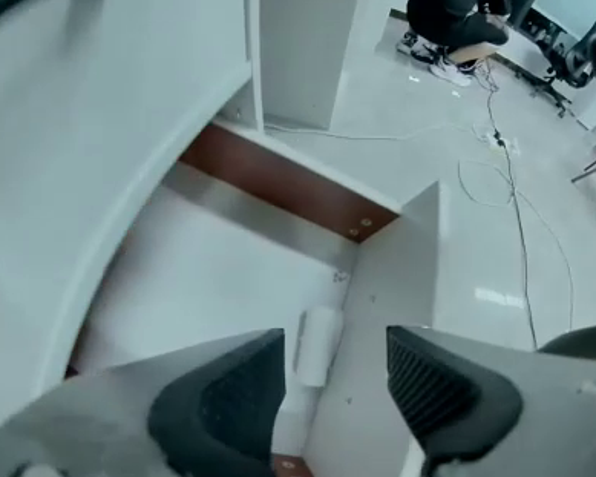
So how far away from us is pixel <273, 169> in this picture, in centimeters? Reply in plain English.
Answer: Estimated at 21.2 centimeters.
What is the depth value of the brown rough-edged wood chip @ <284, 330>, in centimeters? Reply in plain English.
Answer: The camera can't see the brown rough-edged wood chip from here.
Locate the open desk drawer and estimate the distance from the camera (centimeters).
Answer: <216, 272>, 23.4 centimeters
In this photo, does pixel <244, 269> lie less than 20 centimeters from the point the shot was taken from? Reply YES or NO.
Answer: NO
